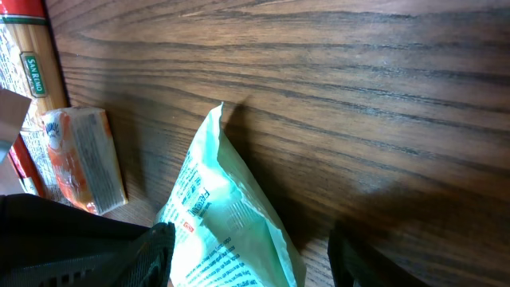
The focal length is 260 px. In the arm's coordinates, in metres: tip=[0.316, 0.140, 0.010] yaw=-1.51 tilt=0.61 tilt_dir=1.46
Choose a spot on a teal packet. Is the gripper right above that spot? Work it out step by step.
Teal packet: pixel (234, 249)
Where the gripper would land: (252, 237)
Gap right in the image ≈ -0.004 m
Gap up in the image ≈ -0.004 m
Image right, in the arm's axes = (cos(yaw), sin(yaw)) = (cos(-1.51), sin(-1.51)) = (0.061, -0.998)
Image up, in the arm's axes = (-sin(yaw), cos(yaw)) = (0.998, 0.061)
Move = gap right * image right + gap up * image up = -0.004 * (0.061, -0.998) + (-0.004) * (0.998, 0.061) = (-0.004, 0.004) m
Target = tip + move = (0.316, 0.140) + (-0.004, 0.004) = (0.312, 0.144) m
Length of the move = sqrt((-0.004)^2 + 0.004^2) = 0.006 m
Lined up (within 0.02 m)? 0.006 < 0.02, so yes
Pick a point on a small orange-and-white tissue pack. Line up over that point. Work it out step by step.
Small orange-and-white tissue pack: pixel (76, 127)
Where the gripper would land: (252, 237)
Gap right in the image ≈ -0.139 m
Gap up in the image ≈ 0.018 m
Image right, in the arm's axes = (cos(yaw), sin(yaw)) = (cos(-1.51), sin(-1.51)) = (0.061, -0.998)
Image up, in the arm's axes = (-sin(yaw), cos(yaw)) = (0.998, 0.061)
Move = gap right * image right + gap up * image up = -0.139 * (0.061, -0.998) + 0.018 * (0.998, 0.061) = (0.009, 0.140) m
Target = tip + move = (0.316, 0.140) + (0.009, 0.140) = (0.325, 0.280) m
Length of the move = sqrt(0.009^2 + 0.140^2) = 0.140 m
Lined up before the move (within 0.02 m)? 0.140 >= 0.02, so no
